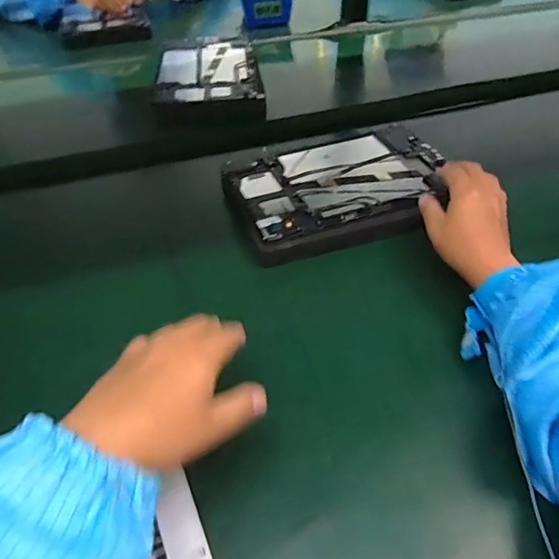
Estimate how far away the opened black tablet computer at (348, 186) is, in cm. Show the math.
Edges: (232, 215), (445, 161)
Actual size ≈ 23.9 cm
Size in the image = √((445 - 232)² + (215 - 161)²) = 220 px
Focal length ≈ 480 px
Depth = focal length · actual size / size in the image = 480 · 23.9 / 220 = 52.1 cm
